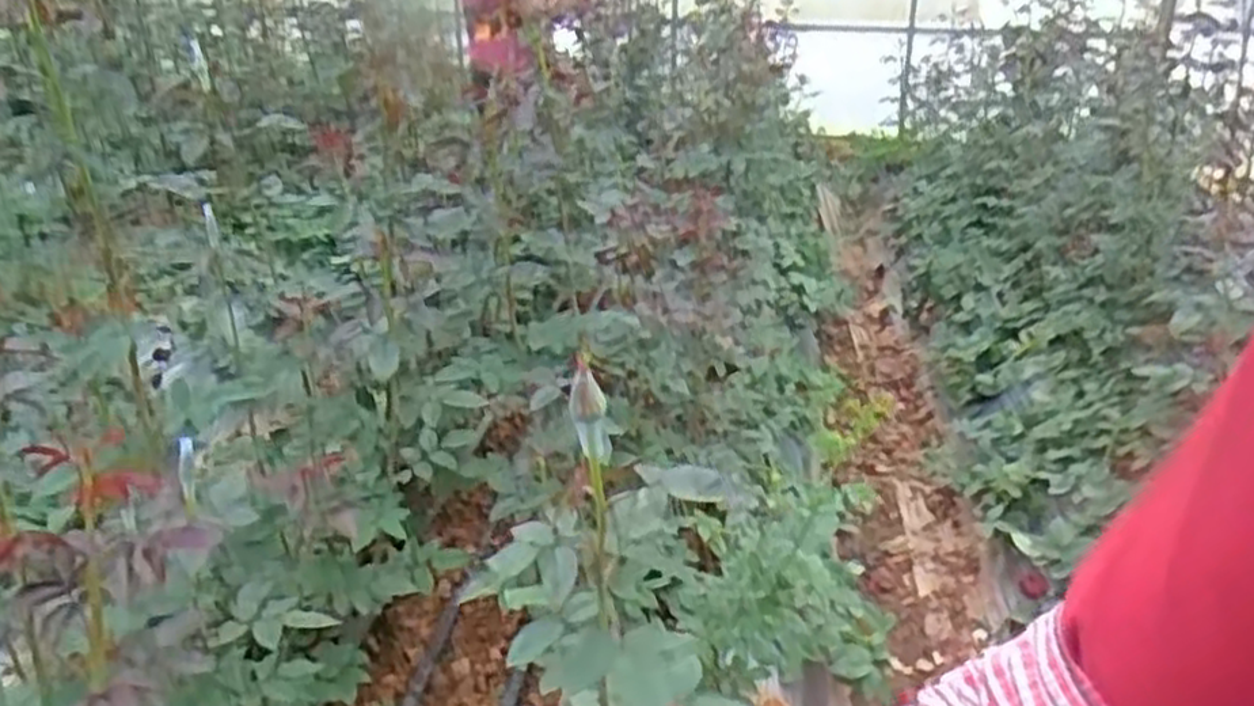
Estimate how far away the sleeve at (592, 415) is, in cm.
56.1
